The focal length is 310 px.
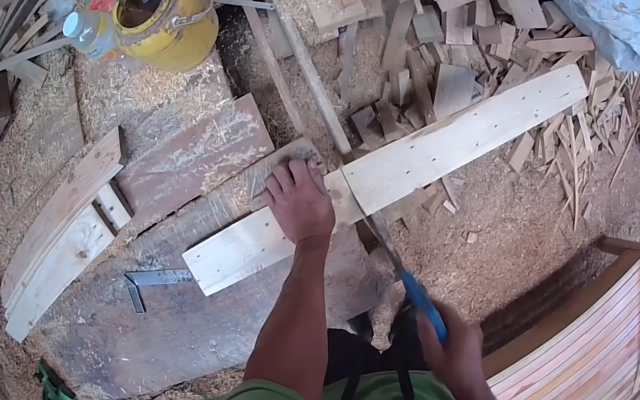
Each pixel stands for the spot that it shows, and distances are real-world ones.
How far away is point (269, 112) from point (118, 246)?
1.673 feet

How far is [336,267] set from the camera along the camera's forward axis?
574 mm

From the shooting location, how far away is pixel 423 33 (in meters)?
0.81

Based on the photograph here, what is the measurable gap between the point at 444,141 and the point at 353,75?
54.8 cm

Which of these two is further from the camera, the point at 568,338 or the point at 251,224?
the point at 568,338

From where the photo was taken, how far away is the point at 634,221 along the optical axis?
1098 millimetres

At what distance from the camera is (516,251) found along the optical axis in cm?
122.9

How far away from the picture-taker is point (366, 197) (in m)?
0.53

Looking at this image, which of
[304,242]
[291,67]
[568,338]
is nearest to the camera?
[304,242]

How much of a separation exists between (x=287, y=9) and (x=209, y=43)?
0.565ft

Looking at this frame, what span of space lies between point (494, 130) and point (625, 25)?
664 mm

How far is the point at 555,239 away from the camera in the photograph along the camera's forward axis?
121.3 cm

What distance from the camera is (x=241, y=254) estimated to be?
54.5 centimetres

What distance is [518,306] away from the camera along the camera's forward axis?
4.211 ft

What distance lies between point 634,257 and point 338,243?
1.51 metres

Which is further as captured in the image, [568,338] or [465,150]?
[568,338]

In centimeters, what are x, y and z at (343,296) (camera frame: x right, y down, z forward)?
(4.3, 19.2, 58.4)

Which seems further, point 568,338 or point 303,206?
point 568,338

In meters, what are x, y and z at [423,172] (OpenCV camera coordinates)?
(0.183, -0.049, 0.521)

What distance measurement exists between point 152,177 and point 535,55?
45.81 inches

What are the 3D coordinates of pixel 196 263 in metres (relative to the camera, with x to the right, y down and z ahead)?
(-0.244, 0.121, 0.553)

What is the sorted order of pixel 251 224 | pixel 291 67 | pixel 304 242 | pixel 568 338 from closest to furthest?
pixel 304 242 < pixel 251 224 < pixel 291 67 < pixel 568 338

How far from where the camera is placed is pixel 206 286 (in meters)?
0.56
